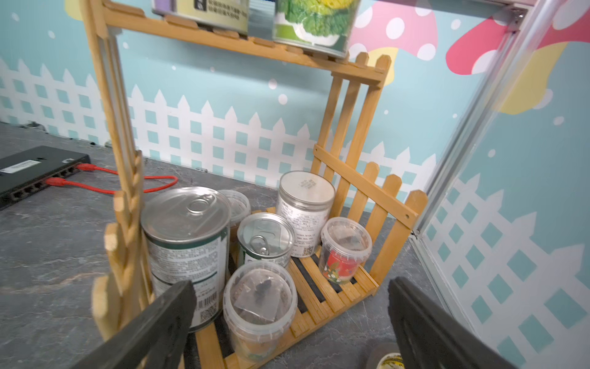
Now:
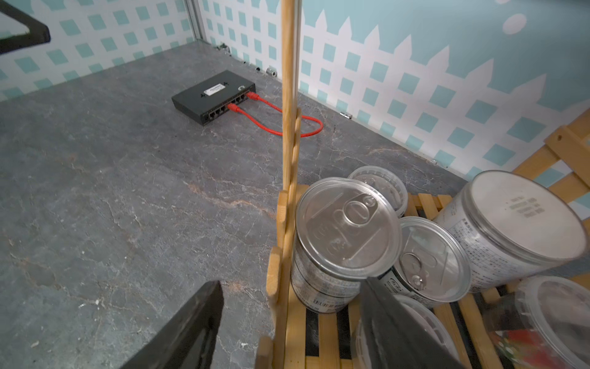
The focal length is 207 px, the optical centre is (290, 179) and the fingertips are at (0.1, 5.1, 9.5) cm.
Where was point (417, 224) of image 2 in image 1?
[257, 217]
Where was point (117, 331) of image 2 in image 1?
out of view
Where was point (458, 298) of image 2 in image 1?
[294, 251]
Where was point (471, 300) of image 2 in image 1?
[310, 260]
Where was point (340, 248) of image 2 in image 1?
[187, 229]
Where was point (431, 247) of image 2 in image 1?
[270, 229]
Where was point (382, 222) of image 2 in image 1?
[218, 204]
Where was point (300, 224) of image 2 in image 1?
[146, 223]
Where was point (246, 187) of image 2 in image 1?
[86, 258]
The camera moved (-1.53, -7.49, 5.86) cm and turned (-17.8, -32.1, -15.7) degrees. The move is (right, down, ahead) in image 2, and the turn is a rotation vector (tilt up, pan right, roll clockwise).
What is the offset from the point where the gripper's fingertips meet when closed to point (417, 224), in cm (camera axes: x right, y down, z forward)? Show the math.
In image 1: (257, 217)
Lens distortion: small
Without the rotation = (257, 217) rotated by (17.8, 32.1, 15.7) degrees = (377, 158)
Shift in y = 158 - 224 = -66 px
Pixels from centre = 158 - 179 = -21 px
Depth = (focal length · move down - pixels from centre · move ahead) / shift = (207 · (-7.49) - (-21) · 5.86) / (-66) = (-1550.43 - (-123.06)) / (-66) = -1427.37 / (-66) = 21.6 cm
Right of the camera ≈ 13.3 cm
Down from the camera ≈ 4.5 cm
From the fingertips = (right, down, depth) - fingertips = (13.3, 4.5, 21.6) - (0.1, 5.1, 9.5) = (13.2, -0.6, 12.1) cm
Between the fingers? no
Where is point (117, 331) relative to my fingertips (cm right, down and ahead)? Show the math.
In image 1: out of view, so can't triangulate
Depth by eye ≈ 22.3 cm
Right of the camera ≈ -18.7 cm
Down from the camera ≈ 15.4 cm
From the fingertips = (right, down, depth) - fingertips = (-18.7, 15.4, 22.3) - (0.1, 5.1, 9.5) = (-18.8, 10.3, 12.8) cm
Between the fingers? no
